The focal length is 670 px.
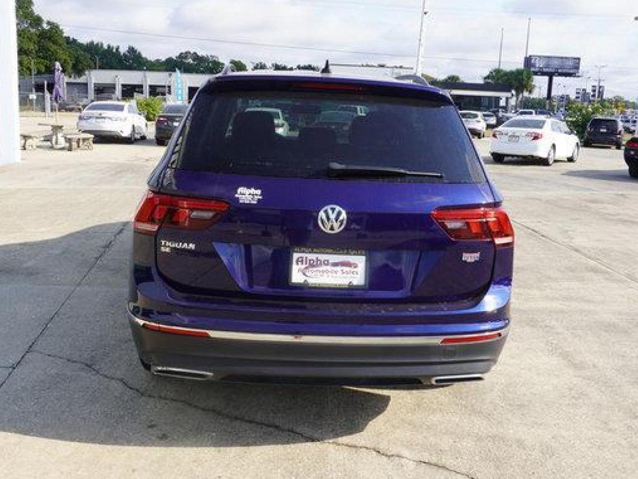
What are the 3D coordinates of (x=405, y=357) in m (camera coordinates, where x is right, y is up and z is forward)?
(0.40, -0.54, 3.10)

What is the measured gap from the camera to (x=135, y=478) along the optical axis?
309 cm

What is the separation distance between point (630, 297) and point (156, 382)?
4571mm

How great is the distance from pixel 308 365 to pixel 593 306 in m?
3.87

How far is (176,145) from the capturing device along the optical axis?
334 centimetres

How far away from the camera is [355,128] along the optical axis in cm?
338

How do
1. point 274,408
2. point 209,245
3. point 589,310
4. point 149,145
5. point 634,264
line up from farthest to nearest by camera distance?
point 149,145 → point 634,264 → point 589,310 → point 274,408 → point 209,245

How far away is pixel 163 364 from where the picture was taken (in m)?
3.19

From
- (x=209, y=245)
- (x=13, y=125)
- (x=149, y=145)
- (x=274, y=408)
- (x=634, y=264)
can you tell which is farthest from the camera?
(x=149, y=145)

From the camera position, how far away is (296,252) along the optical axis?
3.05 meters

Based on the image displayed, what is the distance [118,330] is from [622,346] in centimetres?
374

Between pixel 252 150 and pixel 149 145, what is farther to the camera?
pixel 149 145

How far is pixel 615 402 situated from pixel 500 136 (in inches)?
712

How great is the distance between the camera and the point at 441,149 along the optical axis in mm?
3340

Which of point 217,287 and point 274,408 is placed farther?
point 274,408

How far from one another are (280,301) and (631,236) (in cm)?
791

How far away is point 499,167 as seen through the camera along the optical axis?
65.9 feet

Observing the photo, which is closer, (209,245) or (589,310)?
(209,245)

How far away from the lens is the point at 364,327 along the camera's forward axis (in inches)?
120

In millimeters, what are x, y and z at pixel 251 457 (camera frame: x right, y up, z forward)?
(-329, -1065, 3304)

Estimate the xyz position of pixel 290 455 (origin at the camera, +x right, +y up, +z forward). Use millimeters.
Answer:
(-141, -1067, 3337)

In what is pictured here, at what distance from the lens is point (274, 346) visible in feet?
9.96

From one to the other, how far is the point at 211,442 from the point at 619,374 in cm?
279
